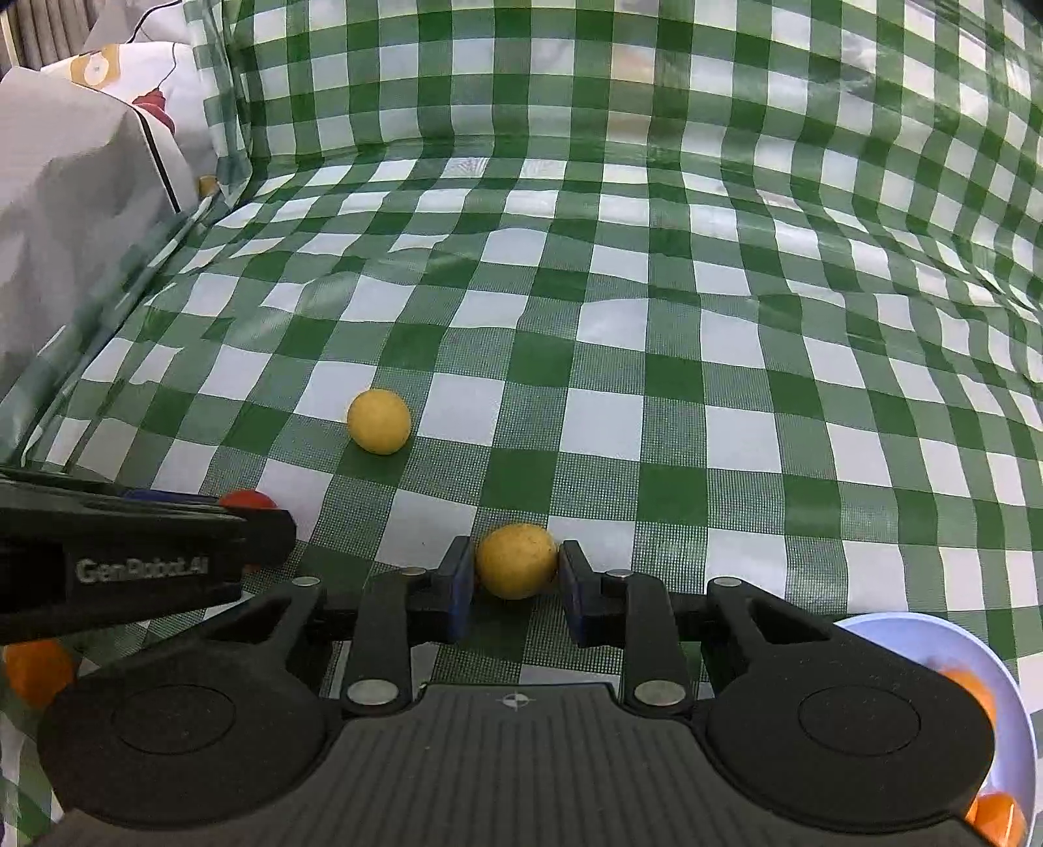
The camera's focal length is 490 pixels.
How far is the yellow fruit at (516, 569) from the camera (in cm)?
14.4
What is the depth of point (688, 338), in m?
0.23
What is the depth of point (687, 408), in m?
0.20
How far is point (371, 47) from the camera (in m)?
0.29
